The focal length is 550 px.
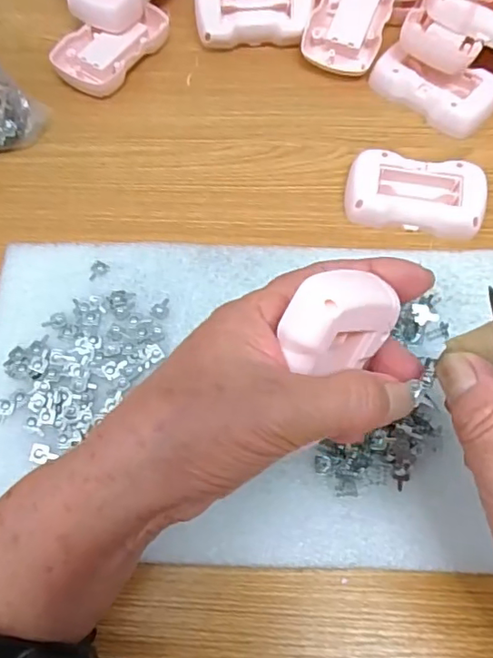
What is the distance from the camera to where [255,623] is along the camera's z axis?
0.264 metres

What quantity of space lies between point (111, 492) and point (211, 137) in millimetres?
286

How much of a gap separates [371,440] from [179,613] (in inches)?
5.17

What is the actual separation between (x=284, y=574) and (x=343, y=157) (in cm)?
27.6

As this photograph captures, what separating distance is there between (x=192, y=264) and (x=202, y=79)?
16.7cm

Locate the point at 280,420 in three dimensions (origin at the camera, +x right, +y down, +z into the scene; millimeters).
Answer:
(12, 32, 190)

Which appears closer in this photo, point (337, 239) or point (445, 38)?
point (337, 239)

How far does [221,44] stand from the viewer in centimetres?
43.4

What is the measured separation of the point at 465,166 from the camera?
36.9 centimetres

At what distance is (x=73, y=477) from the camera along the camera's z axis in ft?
0.640

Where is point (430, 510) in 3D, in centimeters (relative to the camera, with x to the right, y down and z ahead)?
(9.5, 9.4, 28.2)

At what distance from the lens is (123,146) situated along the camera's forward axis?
39.6 cm

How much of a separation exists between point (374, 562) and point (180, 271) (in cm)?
19.8

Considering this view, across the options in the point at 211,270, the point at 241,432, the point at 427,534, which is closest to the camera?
the point at 241,432

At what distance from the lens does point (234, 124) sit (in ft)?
1.327

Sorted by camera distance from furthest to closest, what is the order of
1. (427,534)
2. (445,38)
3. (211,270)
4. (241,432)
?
(445,38) > (211,270) > (427,534) > (241,432)

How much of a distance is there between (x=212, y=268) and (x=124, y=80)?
0.178 m

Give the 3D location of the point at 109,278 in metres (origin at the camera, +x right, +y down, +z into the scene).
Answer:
(-0.085, -0.031, 0.338)

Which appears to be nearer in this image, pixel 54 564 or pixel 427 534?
pixel 54 564

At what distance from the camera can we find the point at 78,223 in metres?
0.366

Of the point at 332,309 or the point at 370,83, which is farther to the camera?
the point at 370,83

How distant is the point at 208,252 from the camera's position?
349 millimetres

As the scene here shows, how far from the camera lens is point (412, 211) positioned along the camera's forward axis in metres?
0.358
